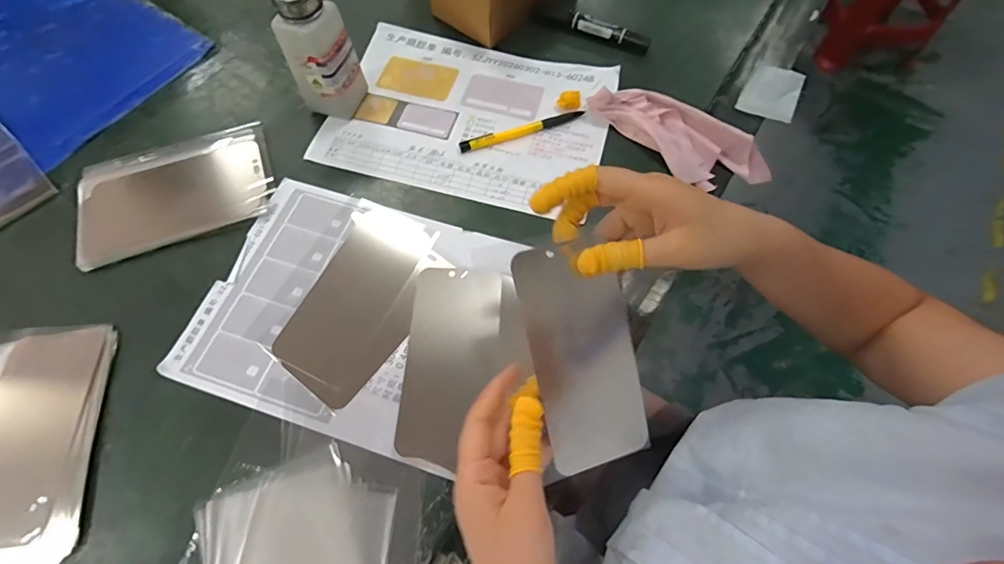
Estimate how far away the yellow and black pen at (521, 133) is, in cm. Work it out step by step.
Opposite edges: (459, 148), (583, 114)
Actual span across the line of sight ≈ 13.7 cm
Span in pixels = √((583 − 459)² + (148 − 114)²) = 129 px
Focal length ≈ 450 px
Depth = focal length × actual span / span in pixels = 450 × 13.7 / 129 = 47.8 cm
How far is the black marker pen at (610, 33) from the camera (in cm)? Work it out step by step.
Opposite edges: (571, 19), (649, 47)
Actual span across the line of sight ≈ 9.8 cm
Span in pixels = √((649 − 571)² + (47 − 19)²) = 83 px
Depth = focal length × actual span / span in pixels = 450 × 9.8 / 83 = 53.1 cm
